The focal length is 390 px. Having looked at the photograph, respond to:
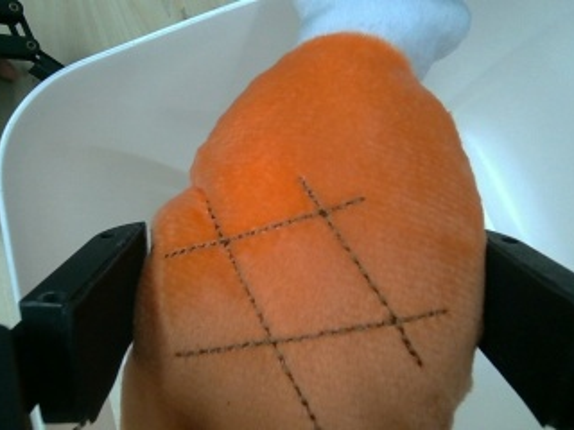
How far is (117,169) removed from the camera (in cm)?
16.9

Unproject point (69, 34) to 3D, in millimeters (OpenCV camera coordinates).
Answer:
(-167, -139, 286)

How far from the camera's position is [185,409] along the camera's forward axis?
0.069 m

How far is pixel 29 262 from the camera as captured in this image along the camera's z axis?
107 millimetres

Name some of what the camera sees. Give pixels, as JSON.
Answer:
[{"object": "toy", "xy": [321, 260]}]

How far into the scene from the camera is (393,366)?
6.5cm

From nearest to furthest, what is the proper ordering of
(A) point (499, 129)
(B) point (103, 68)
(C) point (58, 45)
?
1. (B) point (103, 68)
2. (A) point (499, 129)
3. (C) point (58, 45)

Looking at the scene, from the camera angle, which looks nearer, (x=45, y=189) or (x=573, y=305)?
(x=573, y=305)

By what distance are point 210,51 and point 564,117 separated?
190 millimetres

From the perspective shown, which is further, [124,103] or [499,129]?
[499,129]

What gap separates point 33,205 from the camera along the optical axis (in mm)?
117

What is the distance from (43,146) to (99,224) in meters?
0.045

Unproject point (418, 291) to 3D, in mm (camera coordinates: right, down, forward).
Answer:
(22, 13, 67)

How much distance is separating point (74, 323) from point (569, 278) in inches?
3.27

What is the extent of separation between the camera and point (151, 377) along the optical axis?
0.072 metres

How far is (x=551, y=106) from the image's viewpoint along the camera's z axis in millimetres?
218

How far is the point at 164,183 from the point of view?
0.212 metres
